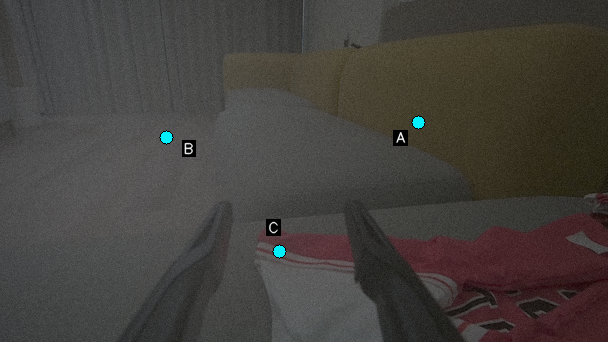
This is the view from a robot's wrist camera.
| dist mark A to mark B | 1913 millimetres |
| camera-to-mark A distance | 926 millimetres |
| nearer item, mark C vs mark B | mark C |
